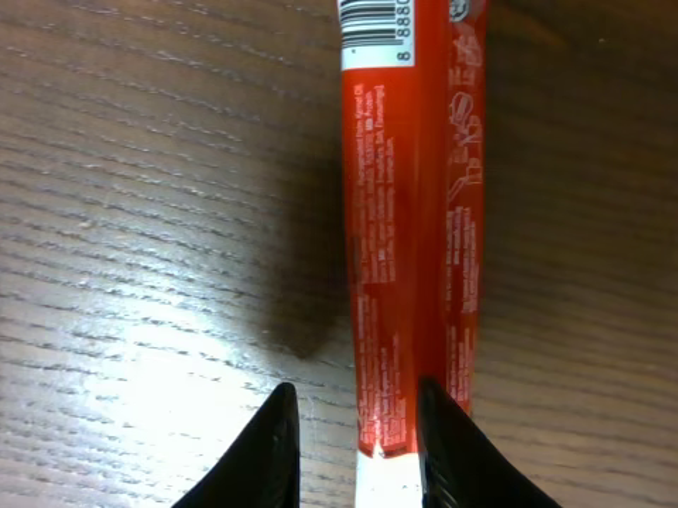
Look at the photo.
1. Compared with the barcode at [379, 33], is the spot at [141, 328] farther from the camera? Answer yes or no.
Yes.
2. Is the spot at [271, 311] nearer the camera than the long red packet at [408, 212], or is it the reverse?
The long red packet at [408, 212].
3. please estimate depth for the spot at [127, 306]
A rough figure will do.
About 104 millimeters.
